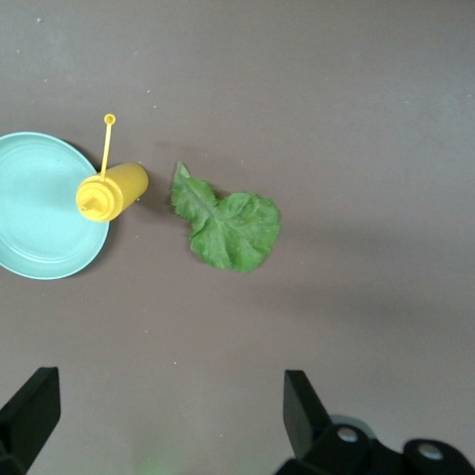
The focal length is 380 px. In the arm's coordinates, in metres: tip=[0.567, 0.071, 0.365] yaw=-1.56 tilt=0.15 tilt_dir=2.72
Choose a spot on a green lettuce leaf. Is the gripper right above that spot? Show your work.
Green lettuce leaf: at (236, 228)
Where the gripper would land: (206, 217)
Gap right in the picture ~ 0.040 m
Gap up in the picture ~ -0.014 m
Picture right, in the arm's axes = (cos(yaw), sin(yaw)) = (cos(-1.56), sin(-1.56)) = (0.011, -1.000)
Picture up, in the arm's axes = (-sin(yaw), cos(yaw)) = (1.000, 0.011)
Move = gap right * picture right + gap up * picture up = 0.040 * (0.011, -1.000) + (-0.014) * (1.000, 0.011) = (-0.014, -0.040) m
New position = tip + move = (0.567, 0.071) + (-0.014, -0.040) = (0.553, 0.031) m
Length of the move = sqrt((-0.014)**2 + (-0.040)**2) = 0.042 m
Lined up (within 0.02 m)? 0.042 >= 0.02, so no
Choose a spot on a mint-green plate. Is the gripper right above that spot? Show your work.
Mint-green plate: at (25, 220)
Where the gripper would land: (206, 217)
Gap right in the picture ~ -0.252 m
Gap up in the picture ~ -0.005 m
Picture right, in the arm's axes = (cos(yaw), sin(yaw)) = (cos(-1.56), sin(-1.56)) = (0.011, -1.000)
Picture up, in the arm's axes = (-sin(yaw), cos(yaw)) = (1.000, 0.011)
Move = gap right * picture right + gap up * picture up = -0.252 * (0.011, -1.000) + (-0.005) * (1.000, 0.011) = (-0.008, 0.252) m
New position = tip + move = (0.567, 0.071) + (-0.008, 0.252) = (0.559, 0.323) m
Length of the move = sqrt((-0.008)**2 + 0.252**2) = 0.252 m
Lined up (within 0.02 m)? 0.252 >= 0.02, so no
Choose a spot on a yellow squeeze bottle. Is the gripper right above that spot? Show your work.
Yellow squeeze bottle: at (109, 192)
Where the gripper would land: (206, 217)
Gap right in the picture ~ -0.087 m
Gap up in the picture ~ 0.052 m
Picture right, in the arm's axes = (cos(yaw), sin(yaw)) = (cos(-1.56), sin(-1.56)) = (0.011, -1.000)
Picture up, in the arm's axes = (-sin(yaw), cos(yaw)) = (1.000, 0.011)
Move = gap right * picture right + gap up * picture up = -0.087 * (0.011, -1.000) + 0.052 * (1.000, 0.011) = (0.051, 0.088) m
New position = tip + move = (0.567, 0.071) + (0.051, 0.088) = (0.618, 0.159) m
Length of the move = sqrt(0.051**2 + 0.088**2) = 0.102 m
Lined up (within 0.02 m)? 0.102 >= 0.02, so no
